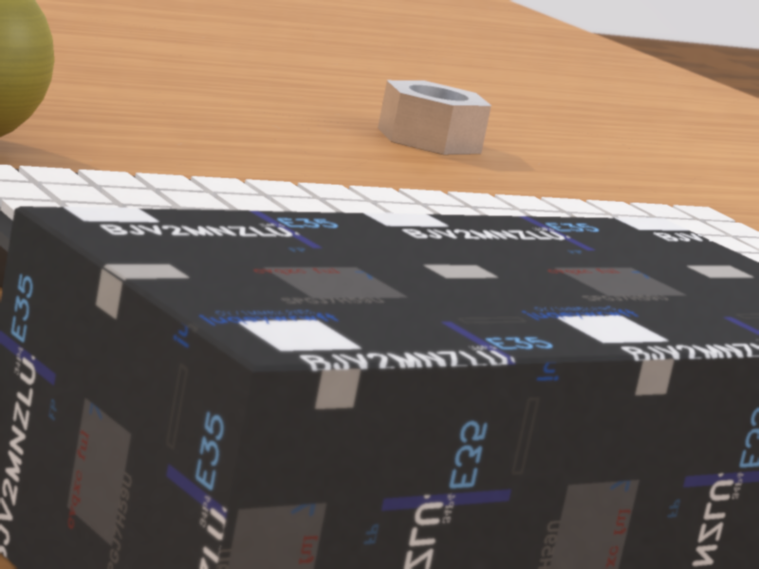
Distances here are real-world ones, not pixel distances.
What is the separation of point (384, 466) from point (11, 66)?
1.218 feet

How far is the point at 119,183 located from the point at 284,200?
53 mm

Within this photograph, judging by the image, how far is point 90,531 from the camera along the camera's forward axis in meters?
0.407

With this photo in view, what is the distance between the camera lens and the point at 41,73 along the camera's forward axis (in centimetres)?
73.4

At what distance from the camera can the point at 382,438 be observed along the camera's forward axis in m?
0.384

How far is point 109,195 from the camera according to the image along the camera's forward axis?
65.7 centimetres

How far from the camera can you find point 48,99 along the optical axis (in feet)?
2.773

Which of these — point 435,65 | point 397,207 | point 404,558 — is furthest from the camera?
point 435,65

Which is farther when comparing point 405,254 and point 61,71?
point 61,71

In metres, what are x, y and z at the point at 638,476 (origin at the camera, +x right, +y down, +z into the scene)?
(0.049, 0.036, 0.423)

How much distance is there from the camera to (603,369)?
40.9 centimetres

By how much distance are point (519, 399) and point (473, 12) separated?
2.964ft

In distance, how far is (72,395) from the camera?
41.3 centimetres

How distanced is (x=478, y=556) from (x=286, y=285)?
0.061 m

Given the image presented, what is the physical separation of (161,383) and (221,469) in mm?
24

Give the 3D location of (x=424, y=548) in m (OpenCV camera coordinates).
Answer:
(0.008, 0.047, 0.398)

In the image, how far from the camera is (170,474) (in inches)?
15.13

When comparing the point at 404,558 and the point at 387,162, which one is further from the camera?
the point at 387,162

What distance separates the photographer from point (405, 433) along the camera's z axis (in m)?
0.386

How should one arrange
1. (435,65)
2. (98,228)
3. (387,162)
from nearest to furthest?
(98,228) < (387,162) < (435,65)

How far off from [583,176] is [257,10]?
0.301 metres

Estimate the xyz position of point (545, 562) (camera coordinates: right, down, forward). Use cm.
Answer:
(3.1, 5.2, 41.7)

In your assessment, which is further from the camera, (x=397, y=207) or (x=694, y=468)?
(x=397, y=207)
